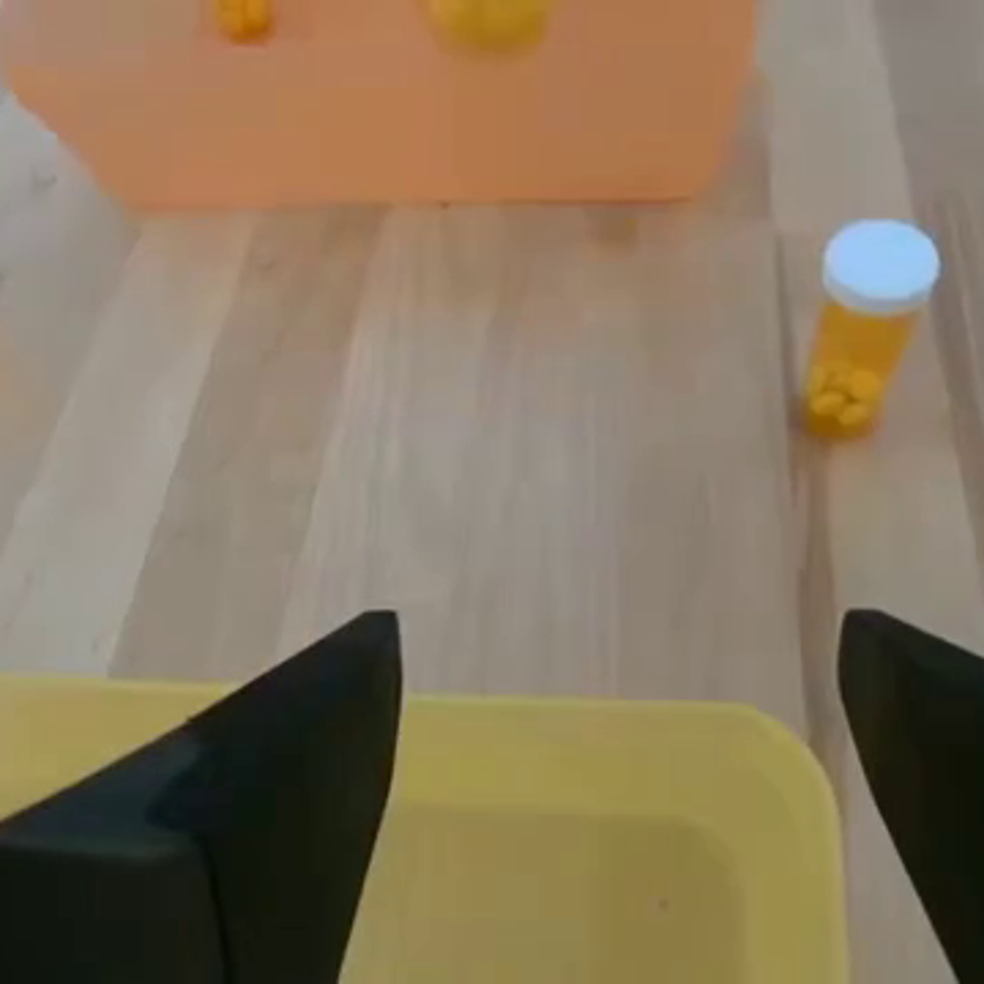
To move the white cap at pixel (x=881, y=258) away from the middle of the image, do I slide it right or left? Answer: right
To measure how far the white cap at pixel (x=881, y=258) is from the gripper, holding the tape's zero end at the gripper, which way would the tape run as seen from the camera, right or left? Answer: right
